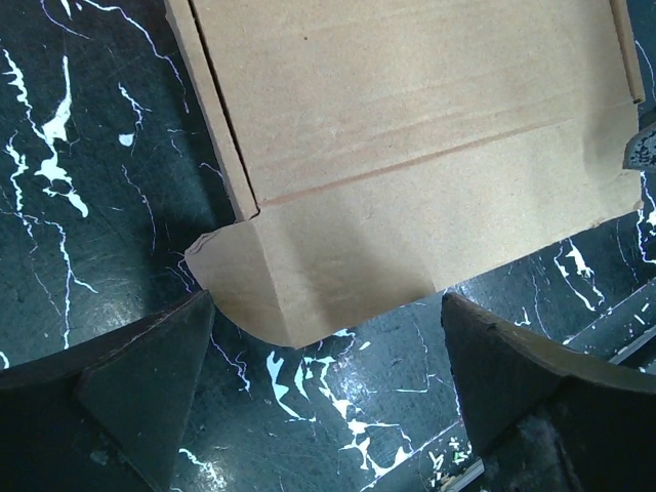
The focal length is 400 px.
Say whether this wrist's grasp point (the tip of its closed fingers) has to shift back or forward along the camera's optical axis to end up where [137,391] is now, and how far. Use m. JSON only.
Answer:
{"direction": "back", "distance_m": 0.057}

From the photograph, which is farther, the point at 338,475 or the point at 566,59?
the point at 338,475

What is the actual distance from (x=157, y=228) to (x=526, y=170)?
15.5cm

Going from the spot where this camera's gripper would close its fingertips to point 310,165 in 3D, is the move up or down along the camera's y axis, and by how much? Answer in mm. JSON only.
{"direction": "up", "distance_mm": 48}

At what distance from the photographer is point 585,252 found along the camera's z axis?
234 millimetres

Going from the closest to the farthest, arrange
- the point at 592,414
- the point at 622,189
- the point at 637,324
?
the point at 592,414 → the point at 622,189 → the point at 637,324

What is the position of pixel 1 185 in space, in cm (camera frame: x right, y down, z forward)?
(-12.8, -2.5, 15.5)

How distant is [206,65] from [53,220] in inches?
3.64

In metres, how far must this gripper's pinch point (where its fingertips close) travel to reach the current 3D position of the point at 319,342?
0.048

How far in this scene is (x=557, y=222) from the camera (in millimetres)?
167

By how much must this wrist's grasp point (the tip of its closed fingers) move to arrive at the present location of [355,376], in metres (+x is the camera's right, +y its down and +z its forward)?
(0.014, 0.043, 0.046)

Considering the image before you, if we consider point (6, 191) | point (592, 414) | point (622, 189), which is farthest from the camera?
point (622, 189)

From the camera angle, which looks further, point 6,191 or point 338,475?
point 338,475

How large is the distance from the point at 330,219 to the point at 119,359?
0.077 m

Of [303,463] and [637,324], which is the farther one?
[637,324]

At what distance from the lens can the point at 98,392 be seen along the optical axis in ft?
0.254

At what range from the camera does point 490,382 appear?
10.2 cm

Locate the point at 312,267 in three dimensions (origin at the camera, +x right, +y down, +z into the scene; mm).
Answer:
(-6, 6, 137)

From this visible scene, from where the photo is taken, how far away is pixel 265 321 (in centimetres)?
14.0

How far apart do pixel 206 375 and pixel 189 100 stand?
12.1 centimetres

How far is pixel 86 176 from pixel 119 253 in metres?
0.034

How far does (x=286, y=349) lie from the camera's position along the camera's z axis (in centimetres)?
18.6

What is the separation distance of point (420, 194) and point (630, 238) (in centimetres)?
18.1

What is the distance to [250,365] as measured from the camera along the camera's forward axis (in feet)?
0.595

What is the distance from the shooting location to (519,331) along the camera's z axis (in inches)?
4.07

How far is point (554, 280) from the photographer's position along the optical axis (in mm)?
227

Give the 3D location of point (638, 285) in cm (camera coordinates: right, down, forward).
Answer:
(19.1, 2.2, 24.5)
